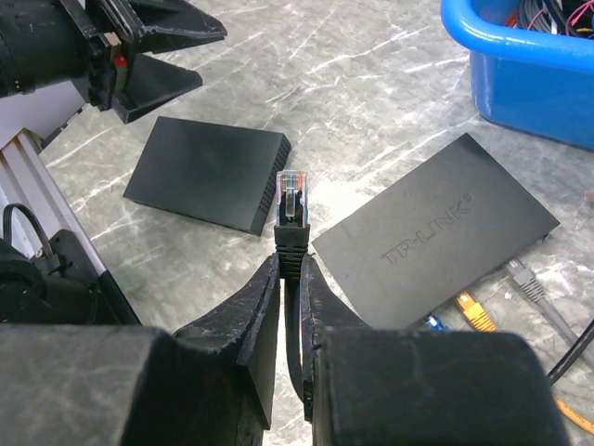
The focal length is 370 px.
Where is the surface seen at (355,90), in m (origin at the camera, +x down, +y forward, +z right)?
(-0.133, 0.372, 0.053)

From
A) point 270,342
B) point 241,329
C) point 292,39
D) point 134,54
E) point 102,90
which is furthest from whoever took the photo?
point 292,39

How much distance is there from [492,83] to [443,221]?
0.11 m

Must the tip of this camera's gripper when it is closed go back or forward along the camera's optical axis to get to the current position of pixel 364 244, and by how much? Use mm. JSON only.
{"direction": "forward", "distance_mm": 146}

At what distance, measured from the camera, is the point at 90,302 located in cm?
35.9

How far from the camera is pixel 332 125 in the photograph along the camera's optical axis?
0.37 metres

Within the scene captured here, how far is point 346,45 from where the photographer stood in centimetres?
39.3

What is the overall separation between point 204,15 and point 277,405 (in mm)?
315

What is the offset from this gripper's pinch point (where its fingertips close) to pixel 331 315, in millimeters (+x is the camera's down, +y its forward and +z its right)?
(4, -62, 12)

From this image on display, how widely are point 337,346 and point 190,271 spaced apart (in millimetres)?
350

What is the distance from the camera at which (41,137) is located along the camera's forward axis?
20.57 inches

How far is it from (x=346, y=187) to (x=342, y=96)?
0.334 ft

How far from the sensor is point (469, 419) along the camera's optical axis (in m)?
0.03

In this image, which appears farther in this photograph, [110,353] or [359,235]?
[359,235]

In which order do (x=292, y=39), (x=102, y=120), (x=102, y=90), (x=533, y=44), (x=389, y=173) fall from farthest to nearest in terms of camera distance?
(x=102, y=120) > (x=292, y=39) > (x=389, y=173) > (x=102, y=90) > (x=533, y=44)

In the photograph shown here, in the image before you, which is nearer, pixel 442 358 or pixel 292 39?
pixel 442 358

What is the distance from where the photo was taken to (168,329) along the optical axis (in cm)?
35.1

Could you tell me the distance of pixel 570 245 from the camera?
276 millimetres

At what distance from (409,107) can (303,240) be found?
0.26 meters

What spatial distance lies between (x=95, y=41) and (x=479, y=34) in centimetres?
23.7

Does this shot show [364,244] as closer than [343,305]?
No

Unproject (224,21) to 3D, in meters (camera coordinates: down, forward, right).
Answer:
(-0.253, 0.461, -0.101)

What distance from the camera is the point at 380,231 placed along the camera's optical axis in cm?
29.5

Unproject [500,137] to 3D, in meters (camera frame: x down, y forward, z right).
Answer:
(-0.072, 0.315, 0.171)

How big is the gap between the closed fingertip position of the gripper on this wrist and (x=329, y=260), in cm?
15.3

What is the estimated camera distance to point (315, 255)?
1.078ft

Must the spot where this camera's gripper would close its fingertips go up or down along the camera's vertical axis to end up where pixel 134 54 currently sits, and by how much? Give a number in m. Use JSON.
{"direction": "up", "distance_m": 0.129}
